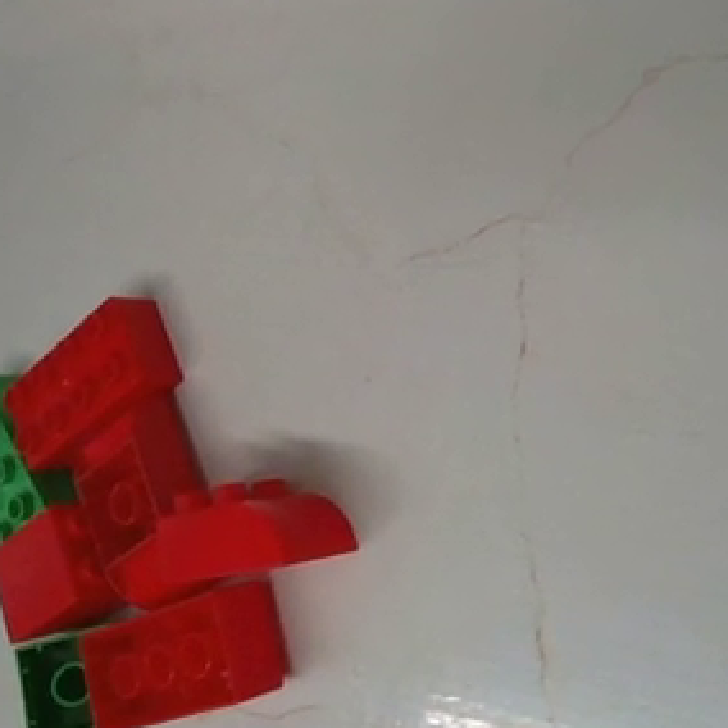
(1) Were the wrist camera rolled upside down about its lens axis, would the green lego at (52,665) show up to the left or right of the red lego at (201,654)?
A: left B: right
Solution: B: right
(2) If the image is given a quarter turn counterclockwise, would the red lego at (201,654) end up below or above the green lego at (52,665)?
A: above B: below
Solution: A: above
